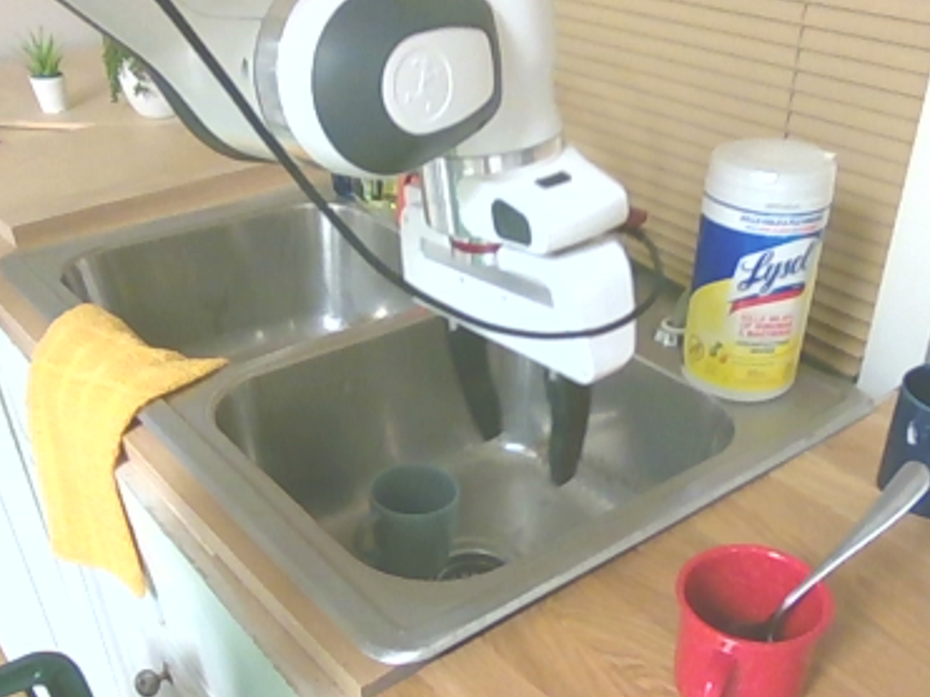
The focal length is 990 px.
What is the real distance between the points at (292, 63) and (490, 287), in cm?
19.2
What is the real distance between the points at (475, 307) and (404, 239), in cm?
8.1
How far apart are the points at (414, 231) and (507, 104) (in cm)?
14.7
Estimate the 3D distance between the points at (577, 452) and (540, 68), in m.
0.234
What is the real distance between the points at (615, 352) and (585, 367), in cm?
1.9
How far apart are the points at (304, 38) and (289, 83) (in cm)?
2.2
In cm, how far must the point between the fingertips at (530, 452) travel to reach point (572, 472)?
4.8
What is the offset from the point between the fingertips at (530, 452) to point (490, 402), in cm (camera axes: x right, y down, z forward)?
-2.8, -3.6, 1.4
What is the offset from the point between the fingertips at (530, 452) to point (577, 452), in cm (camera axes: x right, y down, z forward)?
2.9, 0.2, -4.5
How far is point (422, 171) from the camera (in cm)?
56.4
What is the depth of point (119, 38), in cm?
48.5
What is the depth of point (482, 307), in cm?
62.2
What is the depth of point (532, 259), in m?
0.540
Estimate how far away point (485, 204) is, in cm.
54.0
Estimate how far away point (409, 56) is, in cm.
44.8
